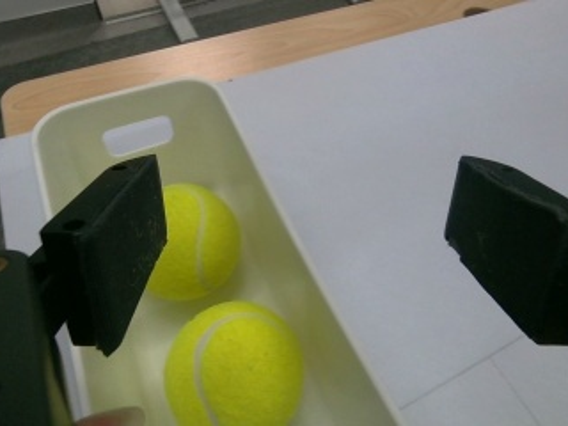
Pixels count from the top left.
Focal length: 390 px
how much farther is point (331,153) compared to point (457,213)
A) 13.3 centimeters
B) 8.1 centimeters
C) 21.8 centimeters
C) 21.8 centimeters
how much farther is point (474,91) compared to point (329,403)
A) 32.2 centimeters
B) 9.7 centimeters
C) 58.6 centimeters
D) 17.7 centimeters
D) 17.7 centimeters
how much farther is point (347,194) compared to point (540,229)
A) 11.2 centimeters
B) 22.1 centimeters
B) 22.1 centimeters
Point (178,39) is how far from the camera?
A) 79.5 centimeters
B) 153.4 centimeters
B) 153.4 centimeters
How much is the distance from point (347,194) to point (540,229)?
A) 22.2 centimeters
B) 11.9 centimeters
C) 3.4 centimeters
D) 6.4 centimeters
A) 22.2 centimeters
